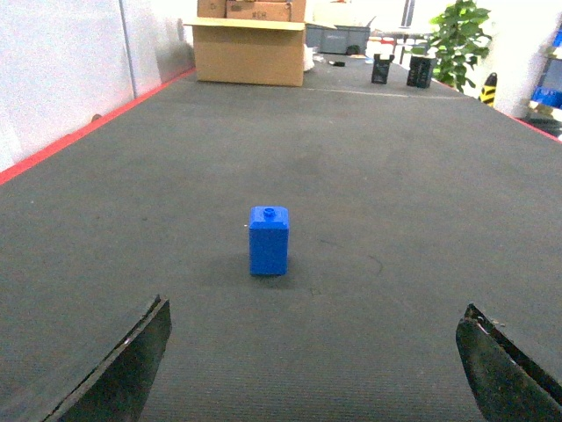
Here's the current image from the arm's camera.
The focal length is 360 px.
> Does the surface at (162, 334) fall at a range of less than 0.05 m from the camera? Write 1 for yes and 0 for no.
0
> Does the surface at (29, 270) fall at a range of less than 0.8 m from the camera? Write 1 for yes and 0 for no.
1
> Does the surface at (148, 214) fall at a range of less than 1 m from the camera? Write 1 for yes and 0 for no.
1
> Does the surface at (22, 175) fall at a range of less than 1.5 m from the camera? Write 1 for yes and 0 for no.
1
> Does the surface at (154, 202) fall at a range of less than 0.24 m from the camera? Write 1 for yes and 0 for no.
0
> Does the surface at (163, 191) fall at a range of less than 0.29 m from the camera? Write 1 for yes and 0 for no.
0
